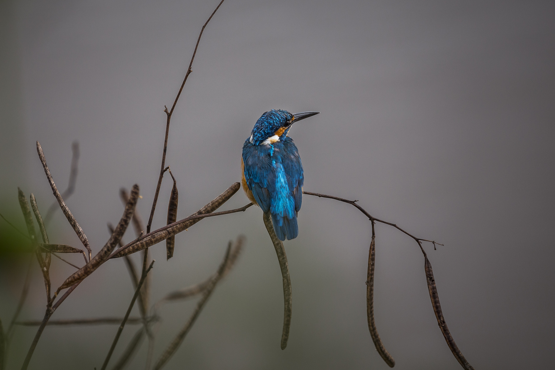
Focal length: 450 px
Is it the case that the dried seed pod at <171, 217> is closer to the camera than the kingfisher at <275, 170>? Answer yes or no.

yes

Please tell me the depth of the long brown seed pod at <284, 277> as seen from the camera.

43.3cm

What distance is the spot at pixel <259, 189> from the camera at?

48.3cm

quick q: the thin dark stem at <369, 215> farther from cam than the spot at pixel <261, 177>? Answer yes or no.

no

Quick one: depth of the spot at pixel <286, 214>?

45.1cm

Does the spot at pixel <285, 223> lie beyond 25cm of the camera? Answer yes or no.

yes

